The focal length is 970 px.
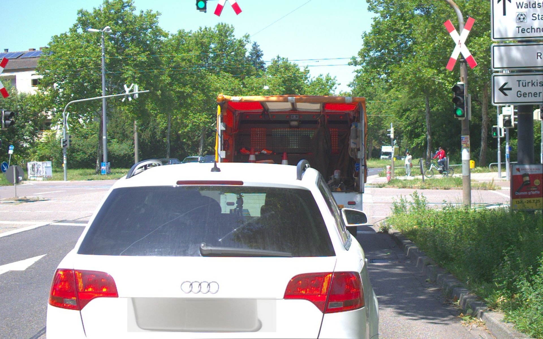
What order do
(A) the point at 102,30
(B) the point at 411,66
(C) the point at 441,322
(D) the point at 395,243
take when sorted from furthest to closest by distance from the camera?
(A) the point at 102,30
(B) the point at 411,66
(D) the point at 395,243
(C) the point at 441,322

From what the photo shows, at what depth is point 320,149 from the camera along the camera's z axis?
1554cm

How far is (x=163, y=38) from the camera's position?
79.6 meters

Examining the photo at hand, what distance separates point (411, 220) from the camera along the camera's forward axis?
17.9 m

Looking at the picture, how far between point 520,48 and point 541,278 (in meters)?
10.5

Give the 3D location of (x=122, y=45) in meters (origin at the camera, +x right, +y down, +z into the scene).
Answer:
(-11.37, -9.30, 75.13)

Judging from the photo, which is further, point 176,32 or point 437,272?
point 176,32

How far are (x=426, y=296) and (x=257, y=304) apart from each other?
5.83 meters

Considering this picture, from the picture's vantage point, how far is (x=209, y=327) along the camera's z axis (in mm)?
4403

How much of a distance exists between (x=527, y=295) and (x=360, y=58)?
206 feet

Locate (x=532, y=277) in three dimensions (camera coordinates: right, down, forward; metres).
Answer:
(2.19, 0.93, 8.07)

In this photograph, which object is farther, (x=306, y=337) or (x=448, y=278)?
(x=448, y=278)

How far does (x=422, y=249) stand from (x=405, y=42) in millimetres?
55350

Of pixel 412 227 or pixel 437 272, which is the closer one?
pixel 437 272

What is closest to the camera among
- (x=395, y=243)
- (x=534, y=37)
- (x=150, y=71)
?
(x=395, y=243)

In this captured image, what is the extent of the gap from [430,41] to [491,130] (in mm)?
8129

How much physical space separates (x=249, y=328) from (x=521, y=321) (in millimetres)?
3925

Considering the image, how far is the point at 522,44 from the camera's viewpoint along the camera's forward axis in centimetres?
1839

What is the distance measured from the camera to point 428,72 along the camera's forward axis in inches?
2383

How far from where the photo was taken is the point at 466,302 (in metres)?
9.61

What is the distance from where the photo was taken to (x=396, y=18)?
71685mm

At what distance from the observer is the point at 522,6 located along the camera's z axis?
18342 millimetres

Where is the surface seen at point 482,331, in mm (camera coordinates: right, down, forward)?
(1829, 1411, 8323)
